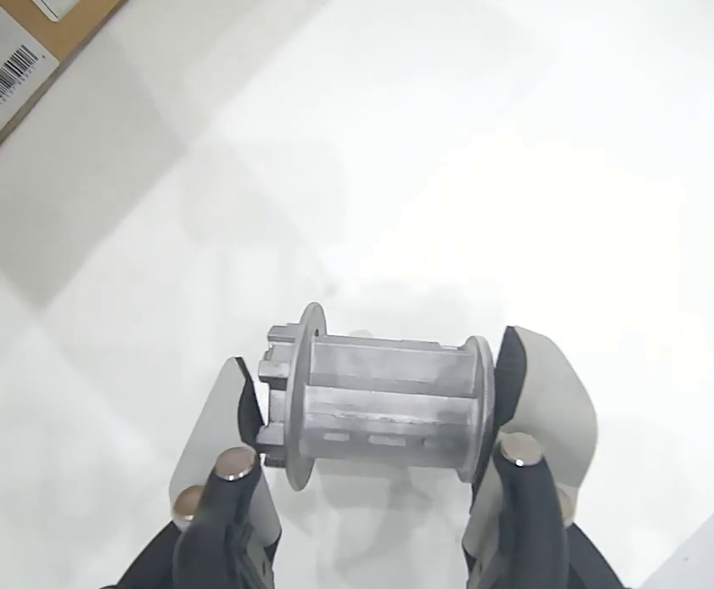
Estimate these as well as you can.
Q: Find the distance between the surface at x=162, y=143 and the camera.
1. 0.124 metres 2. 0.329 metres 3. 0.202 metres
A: 3
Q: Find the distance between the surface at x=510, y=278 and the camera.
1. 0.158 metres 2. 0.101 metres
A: 1
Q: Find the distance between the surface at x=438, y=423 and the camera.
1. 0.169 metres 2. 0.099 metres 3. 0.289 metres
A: 2
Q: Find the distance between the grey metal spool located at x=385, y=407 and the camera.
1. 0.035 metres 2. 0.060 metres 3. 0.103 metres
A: 3
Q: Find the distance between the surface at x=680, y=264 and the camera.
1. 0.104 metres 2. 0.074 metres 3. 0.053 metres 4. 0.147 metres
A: 4
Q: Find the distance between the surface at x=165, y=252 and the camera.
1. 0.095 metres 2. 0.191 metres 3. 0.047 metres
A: 2
